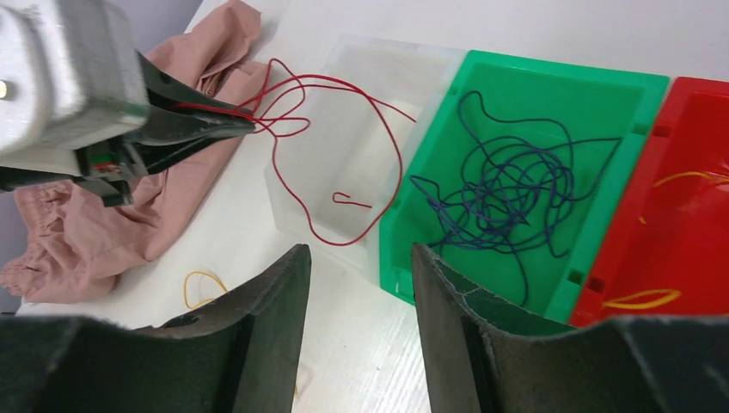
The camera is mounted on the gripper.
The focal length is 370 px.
Query: If the robot turned its wrist camera as little as possible so that the green tray at column 603, row 101 just slipped out of view, would it turn left or right?
A) left B) right
Result: A) left
Query: Is the horizontal gap from the pink garment at column 92, row 240 to the right edge bigger than half the image width?
A) no B) yes
Result: B) yes
Query: Does dragging the pink garment at column 92, row 240 rightward take it away from the middle of the image?
A) no B) yes
Result: A) no
